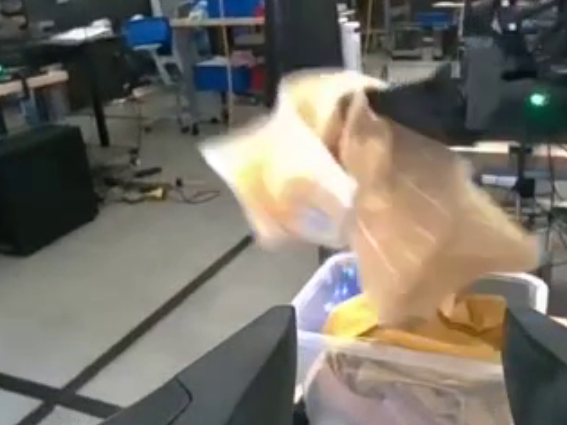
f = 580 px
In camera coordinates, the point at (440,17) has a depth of 212.5 inches.
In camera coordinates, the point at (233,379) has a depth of 2.9 inches.
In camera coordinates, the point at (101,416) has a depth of 79.3 inches.
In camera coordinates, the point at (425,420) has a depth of 21.7 inches.
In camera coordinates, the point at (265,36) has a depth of 136.3 inches.
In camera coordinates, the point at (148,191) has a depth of 158.3 inches.
